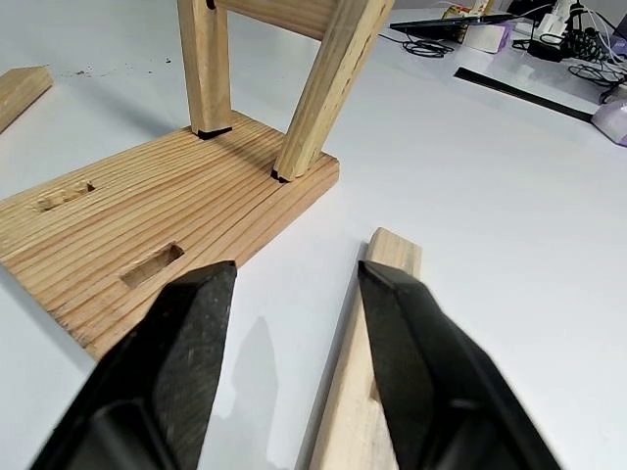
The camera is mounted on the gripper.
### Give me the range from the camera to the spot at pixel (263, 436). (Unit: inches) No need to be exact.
5 in

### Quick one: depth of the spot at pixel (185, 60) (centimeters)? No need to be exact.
23 cm

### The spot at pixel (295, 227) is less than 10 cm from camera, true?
No

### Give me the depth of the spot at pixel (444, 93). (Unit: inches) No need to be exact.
19 in

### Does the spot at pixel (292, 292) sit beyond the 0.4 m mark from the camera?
No

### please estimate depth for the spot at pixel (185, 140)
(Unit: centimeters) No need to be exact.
25 cm

